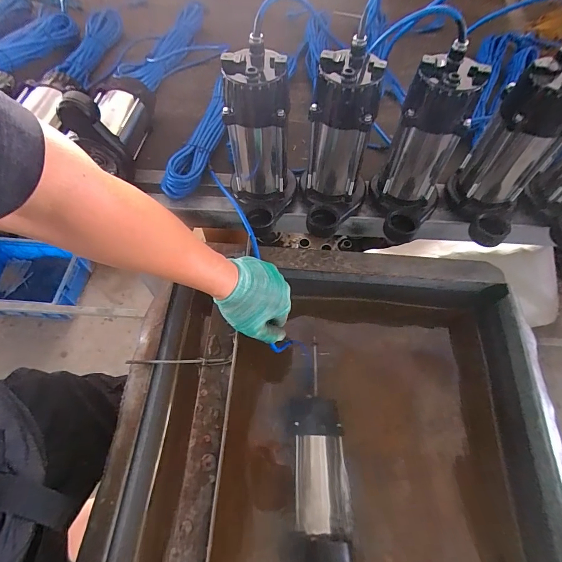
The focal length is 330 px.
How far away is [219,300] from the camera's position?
0.449 metres

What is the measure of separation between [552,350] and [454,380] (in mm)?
1008

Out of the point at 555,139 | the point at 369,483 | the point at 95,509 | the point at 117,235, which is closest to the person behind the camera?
the point at 117,235

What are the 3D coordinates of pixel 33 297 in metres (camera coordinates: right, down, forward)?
(-1.012, 0.066, 1.364)

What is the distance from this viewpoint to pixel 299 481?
52.2 cm

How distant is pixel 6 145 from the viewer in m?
0.200

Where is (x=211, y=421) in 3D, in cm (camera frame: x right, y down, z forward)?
(-9.4, 18.9, 44.9)

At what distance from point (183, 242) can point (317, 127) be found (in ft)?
0.908

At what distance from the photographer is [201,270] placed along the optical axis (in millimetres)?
374

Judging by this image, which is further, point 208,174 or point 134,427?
point 208,174

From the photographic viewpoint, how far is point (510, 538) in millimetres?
471

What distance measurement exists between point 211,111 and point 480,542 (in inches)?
34.69

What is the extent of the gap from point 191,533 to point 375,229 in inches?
21.40

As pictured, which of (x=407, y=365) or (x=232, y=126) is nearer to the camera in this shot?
(x=232, y=126)

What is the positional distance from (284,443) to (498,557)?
336mm

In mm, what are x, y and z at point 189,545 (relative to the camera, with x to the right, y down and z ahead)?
(-106, 307, 387)

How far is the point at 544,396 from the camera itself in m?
0.475

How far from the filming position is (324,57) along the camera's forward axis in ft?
1.399

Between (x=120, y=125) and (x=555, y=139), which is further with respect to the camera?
(x=120, y=125)

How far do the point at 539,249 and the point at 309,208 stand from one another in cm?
96.9

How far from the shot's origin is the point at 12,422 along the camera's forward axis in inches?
15.65

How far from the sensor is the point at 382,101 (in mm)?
753

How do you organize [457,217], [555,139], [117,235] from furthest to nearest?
[457,217] > [555,139] > [117,235]
